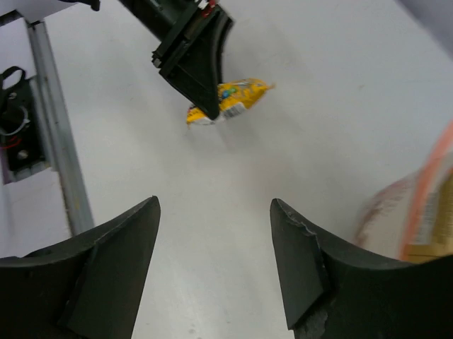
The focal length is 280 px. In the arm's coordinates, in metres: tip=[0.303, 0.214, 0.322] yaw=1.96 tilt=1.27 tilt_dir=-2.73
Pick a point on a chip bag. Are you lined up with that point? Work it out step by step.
Chip bag: pixel (238, 95)
Going straight down, the gripper lands at: (238, 256)
Gap right in the picture: about 0.009 m
Gap up in the picture: about 0.173 m
Picture right, in the arm's axes = (cos(yaw), sin(yaw)) = (cos(1.96), sin(1.96)) = (-0.379, 0.925)
Picture up, in the arm's axes = (-sin(yaw), cos(yaw)) = (-0.925, -0.379)
Move = gap right * picture right + gap up * picture up = 0.009 * (-0.379, 0.925) + 0.173 * (-0.925, -0.379) = (-0.163, -0.057) m
Target = tip + move = (0.303, 0.214) + (-0.163, -0.057) = (0.140, 0.157) m
Length of the move = sqrt((-0.163)^2 + (-0.057)^2) = 0.173 m
Lined up (within 0.02 m)? 0.173 >= 0.02, so no
